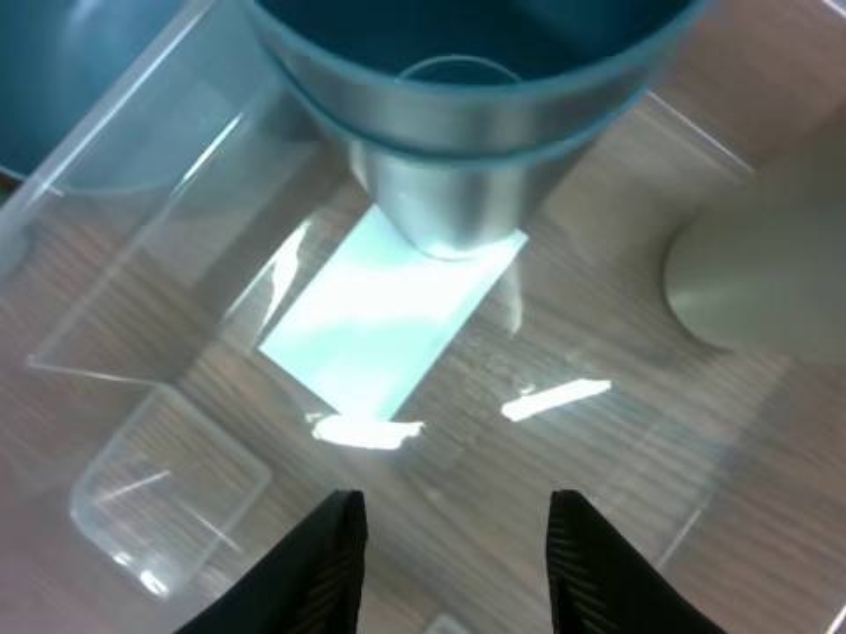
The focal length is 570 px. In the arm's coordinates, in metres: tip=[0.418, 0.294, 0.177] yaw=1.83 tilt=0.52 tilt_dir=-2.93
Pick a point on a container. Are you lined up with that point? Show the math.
Container: pixel (845, 265)
Going straight down, the gripper lands at: (435, 422)
Error right in the image ≈ 0.099 m
Error up in the image ≈ 0.052 m
Image right, in the arm's axes = (cos(yaw), sin(yaw)) = (cos(1.83), sin(1.83)) = (-0.256, 0.967)
Image up, in the arm's axes = (-sin(yaw), cos(yaw)) = (-0.967, -0.256)
Move = error right · image right + error up · image up = 0.099 · (-0.256, 0.967) + 0.052 · (-0.967, -0.256) = (-0.076, 0.082) m
Target = tip + move = (0.418, 0.294) + (-0.076, 0.082) = (0.342, 0.376) m
Length of the move = √((-0.076)² + 0.082²) = 0.112 m
Lined up (within 0.02 m)? 0.112 ≥ 0.02, so no
